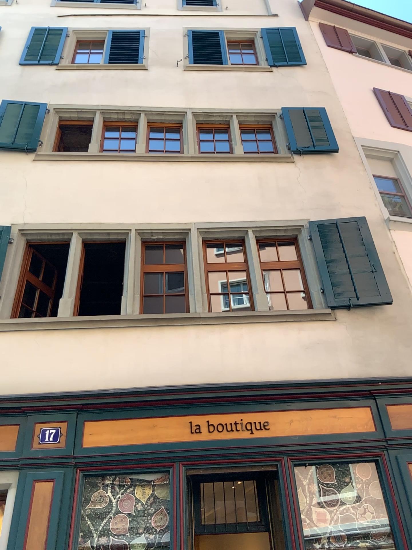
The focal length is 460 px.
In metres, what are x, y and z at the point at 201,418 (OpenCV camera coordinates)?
(-0.05, 1.46, 4.63)

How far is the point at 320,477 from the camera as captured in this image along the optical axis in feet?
14.5

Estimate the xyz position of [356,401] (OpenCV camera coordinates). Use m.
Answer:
(1.53, 1.31, 4.70)

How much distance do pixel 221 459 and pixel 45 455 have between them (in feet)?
5.54

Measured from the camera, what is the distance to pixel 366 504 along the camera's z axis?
4.31 metres

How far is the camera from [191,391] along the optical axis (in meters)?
4.71

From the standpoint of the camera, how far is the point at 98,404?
4633mm

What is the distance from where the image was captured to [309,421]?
4.64 m

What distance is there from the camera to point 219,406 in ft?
15.4

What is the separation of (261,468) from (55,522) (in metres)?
1.93

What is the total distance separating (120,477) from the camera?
4434 millimetres

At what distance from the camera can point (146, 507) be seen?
4.32 metres

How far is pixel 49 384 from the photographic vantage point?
187 inches

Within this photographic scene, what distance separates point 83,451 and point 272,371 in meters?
2.06

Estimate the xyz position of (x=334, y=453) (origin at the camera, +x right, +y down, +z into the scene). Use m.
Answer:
(1.25, 1.75, 4.49)
